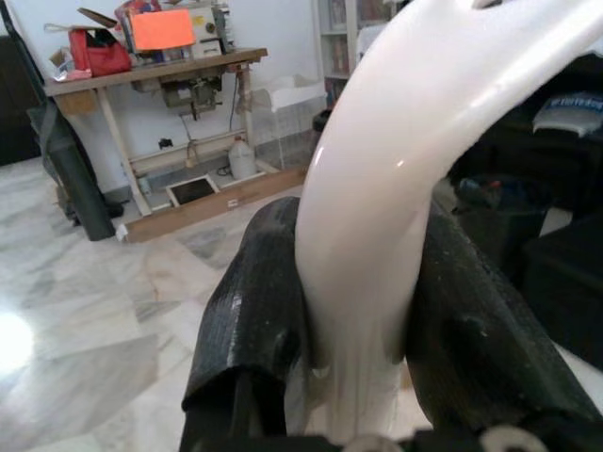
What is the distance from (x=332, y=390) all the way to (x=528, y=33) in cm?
7.6

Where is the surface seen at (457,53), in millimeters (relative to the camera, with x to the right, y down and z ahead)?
(30, -32, 74)

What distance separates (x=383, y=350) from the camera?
0.07 m

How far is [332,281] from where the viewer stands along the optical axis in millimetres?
61

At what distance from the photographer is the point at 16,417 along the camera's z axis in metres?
1.00

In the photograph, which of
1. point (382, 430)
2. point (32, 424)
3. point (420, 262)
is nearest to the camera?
point (420, 262)

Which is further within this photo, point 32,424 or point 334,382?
point 32,424

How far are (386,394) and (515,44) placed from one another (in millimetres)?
74

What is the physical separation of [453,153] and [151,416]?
3.602 feet

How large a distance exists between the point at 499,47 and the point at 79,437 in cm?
118.6

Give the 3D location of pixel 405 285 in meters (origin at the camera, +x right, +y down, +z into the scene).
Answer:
(0.017, 0.011, 0.063)

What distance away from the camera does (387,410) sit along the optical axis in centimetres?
8.9

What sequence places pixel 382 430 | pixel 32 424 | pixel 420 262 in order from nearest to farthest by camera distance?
pixel 420 262, pixel 382 430, pixel 32 424

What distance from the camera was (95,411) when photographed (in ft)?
3.23

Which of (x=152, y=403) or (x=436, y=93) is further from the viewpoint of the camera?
(x=152, y=403)

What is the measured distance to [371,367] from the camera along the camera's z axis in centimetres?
7.2

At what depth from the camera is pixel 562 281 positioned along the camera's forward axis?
914mm

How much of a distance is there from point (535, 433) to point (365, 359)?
3.0 cm

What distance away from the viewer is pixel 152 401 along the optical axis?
993mm

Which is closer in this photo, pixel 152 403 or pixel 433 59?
pixel 433 59

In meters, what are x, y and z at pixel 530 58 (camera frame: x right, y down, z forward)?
(0.042, -0.029, 0.070)

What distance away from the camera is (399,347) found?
72mm
